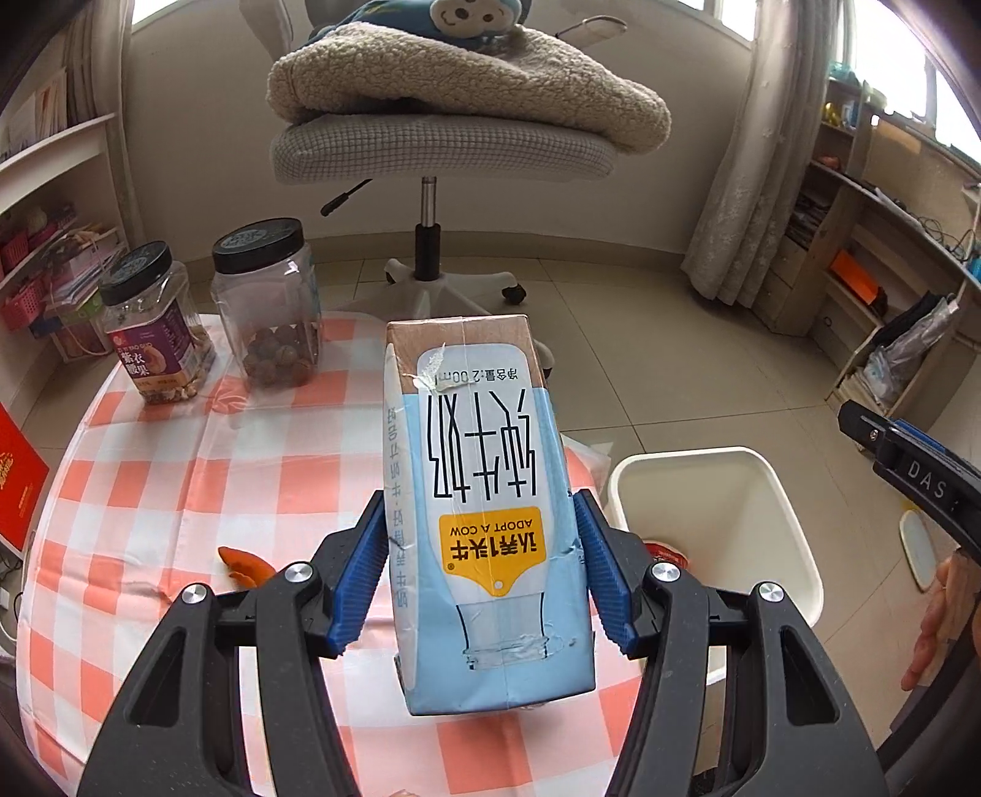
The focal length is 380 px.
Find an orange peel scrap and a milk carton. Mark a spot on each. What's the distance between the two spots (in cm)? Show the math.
Orange peel scrap: at (246, 564), depth ≈ 21.7 cm
Milk carton: at (485, 479), depth ≈ 9.9 cm
Offset across the image ≈ 19.7 cm
Depth offset = 21.7 − 9.9 = 11.8 cm
Straight-line distance = √(offset across the image² + depth offset²) = √(19.7² + 11.8²) = 23.0 cm
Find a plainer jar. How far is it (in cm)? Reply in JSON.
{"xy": [270, 307], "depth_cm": 30.0}
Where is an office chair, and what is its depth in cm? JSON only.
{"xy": [442, 148], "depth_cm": 32.9}
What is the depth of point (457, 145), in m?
0.332
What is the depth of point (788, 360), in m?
1.026
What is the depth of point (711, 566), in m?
0.413
